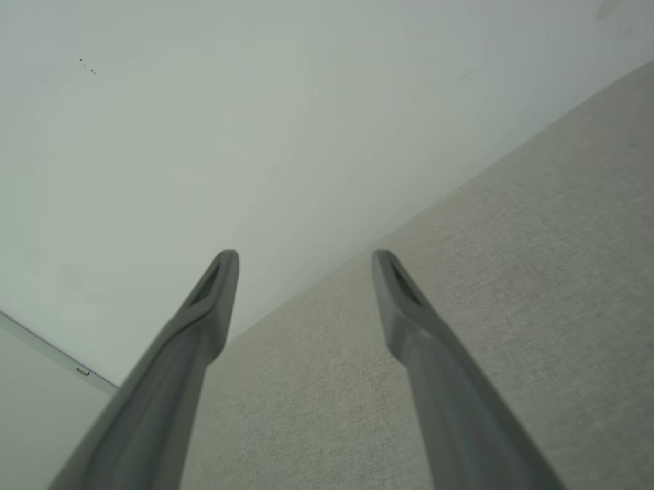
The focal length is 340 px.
Checking: how far is pixel (367, 97) from my camera right now (centimeters)? Answer in JSON.
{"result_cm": 54.9}
Checking: how far is pixel (435, 451) from my camera right now (centimeters)? Answer in JSON.
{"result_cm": 6.5}
Checking: how far is pixel (238, 53) from my camera right now (centimeters)? Answer in JSON.
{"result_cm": 52.6}
Checking: how far is pixel (577, 111) from my camera right now (centimeters)? Answer in JSON.
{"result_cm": 38.2}
